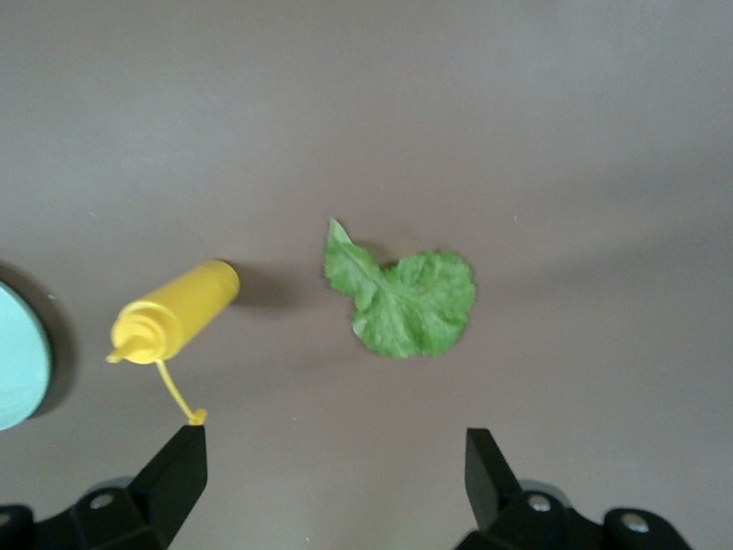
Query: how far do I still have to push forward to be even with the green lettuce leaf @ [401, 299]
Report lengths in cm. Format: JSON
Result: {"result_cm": 27.3}
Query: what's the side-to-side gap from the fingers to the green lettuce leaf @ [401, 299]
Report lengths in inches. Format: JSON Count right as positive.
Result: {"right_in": 1.8}
